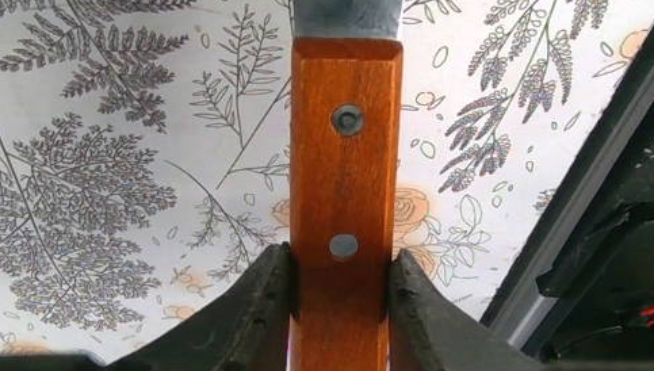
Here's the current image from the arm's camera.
Q: If I'm looking through this camera, how far away is the scraper at (344,159)?
A: 11.7 cm
Q: If I'm looking through this camera, how far away is the spot at (620,278)?
A: 26.5 cm
Q: If I'm looking through this camera, how far away is the spot at (132,42)?
A: 17.5 cm
Q: If I'm looking through this camera, how far away is the spot at (11,243)?
A: 24.5 cm
Q: If I'm looking through this camera, how far away is the spot at (324,102)?
A: 11.2 cm
